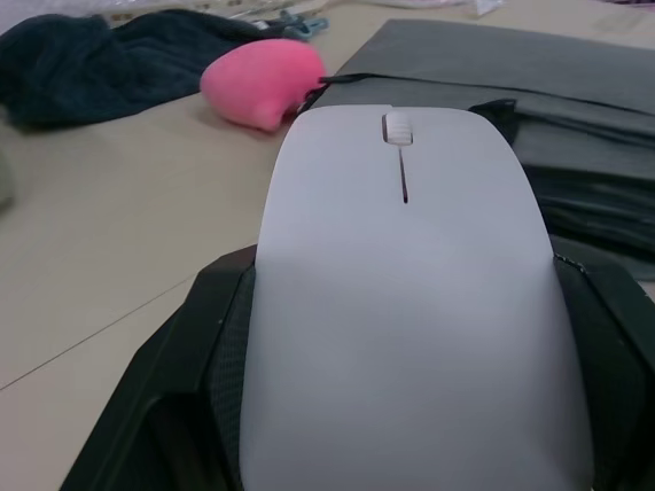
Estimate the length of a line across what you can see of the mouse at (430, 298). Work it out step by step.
Actual size ≈ 5.3 cm
Endpoints: (254, 298), (562, 298)
Size in the image = 562 - 254 = 308 px
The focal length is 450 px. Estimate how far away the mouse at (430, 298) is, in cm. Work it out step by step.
Depth = focal length × actual size / size in the image = 450 × 5.3 / 308 = 7.7 cm
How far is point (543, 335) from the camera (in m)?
0.07
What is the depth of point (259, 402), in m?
0.07
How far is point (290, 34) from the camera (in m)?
0.51
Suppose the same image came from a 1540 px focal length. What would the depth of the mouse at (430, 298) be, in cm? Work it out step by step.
Depth = focal length × actual size / size in the image = 1540 × 5.3 / 308 = 26.5 cm
